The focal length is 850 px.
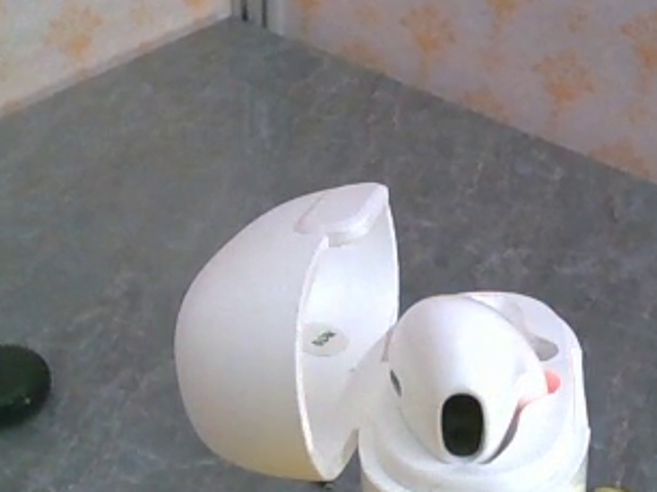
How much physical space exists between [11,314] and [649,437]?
0.38 m

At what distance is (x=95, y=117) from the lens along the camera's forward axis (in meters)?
0.71

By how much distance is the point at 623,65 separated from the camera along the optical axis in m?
0.69

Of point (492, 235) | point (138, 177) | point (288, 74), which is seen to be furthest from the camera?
point (288, 74)

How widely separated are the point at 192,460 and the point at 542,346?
0.39 meters

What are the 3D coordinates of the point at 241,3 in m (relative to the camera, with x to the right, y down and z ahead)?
(-0.085, -0.247, 0.882)

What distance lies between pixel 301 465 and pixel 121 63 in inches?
29.74

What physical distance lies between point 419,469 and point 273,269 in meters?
0.02

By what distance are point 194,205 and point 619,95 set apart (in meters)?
0.37

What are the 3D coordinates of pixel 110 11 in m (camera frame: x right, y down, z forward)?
(-0.186, -0.204, 0.771)

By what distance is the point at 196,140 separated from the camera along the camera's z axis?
68.9cm

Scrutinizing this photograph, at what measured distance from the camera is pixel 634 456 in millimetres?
454

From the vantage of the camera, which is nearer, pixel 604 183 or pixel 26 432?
pixel 26 432

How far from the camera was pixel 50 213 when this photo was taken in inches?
23.95

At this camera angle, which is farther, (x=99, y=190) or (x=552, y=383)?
(x=99, y=190)

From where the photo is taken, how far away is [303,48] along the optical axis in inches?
32.33

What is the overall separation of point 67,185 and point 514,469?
606 mm

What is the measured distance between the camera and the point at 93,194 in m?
0.63

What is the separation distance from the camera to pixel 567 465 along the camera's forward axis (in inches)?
2.74

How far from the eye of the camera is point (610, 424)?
47.2cm

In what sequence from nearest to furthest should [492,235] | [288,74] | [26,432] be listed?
[26,432] < [492,235] < [288,74]

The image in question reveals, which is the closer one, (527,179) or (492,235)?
(492,235)

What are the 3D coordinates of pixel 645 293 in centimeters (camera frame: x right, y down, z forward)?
(22.0, 3.3, 56.1)
